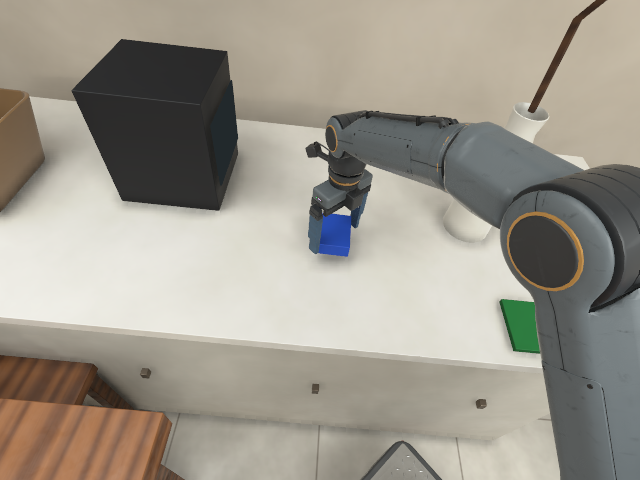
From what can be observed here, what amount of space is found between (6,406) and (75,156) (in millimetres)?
644

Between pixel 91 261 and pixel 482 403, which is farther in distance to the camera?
pixel 482 403

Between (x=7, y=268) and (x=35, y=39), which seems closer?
(x=7, y=268)

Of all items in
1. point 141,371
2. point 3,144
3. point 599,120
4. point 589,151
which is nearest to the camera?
point 3,144

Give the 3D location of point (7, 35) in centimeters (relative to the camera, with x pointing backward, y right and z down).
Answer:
(-115.1, -97.9, -64.1)

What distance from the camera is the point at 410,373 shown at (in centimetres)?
97.6

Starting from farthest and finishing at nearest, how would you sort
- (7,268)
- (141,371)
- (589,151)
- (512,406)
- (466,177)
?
1. (589,151)
2. (512,406)
3. (141,371)
4. (7,268)
5. (466,177)

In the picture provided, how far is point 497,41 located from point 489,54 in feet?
0.127

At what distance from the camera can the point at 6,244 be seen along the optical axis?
82.9 cm

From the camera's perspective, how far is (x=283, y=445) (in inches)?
55.08

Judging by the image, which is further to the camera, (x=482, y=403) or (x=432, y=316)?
(x=482, y=403)

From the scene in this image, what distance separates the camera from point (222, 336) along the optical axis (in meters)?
0.734

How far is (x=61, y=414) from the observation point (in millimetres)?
738

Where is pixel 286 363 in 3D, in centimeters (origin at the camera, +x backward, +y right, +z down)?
(-97.6, -8.9, 32.8)

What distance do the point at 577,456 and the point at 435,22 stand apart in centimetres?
109.3

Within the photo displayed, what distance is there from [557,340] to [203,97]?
2.330 ft

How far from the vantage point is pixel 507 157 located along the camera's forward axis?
34.1 centimetres

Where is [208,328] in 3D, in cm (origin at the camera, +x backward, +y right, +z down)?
(-74.3, -22.5, 17.9)

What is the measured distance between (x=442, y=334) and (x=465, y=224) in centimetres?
29.4

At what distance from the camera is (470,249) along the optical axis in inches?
36.89

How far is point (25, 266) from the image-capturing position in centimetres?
79.7

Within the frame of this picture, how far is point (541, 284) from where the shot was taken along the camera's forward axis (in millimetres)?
304

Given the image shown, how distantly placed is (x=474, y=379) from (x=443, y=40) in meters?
0.968
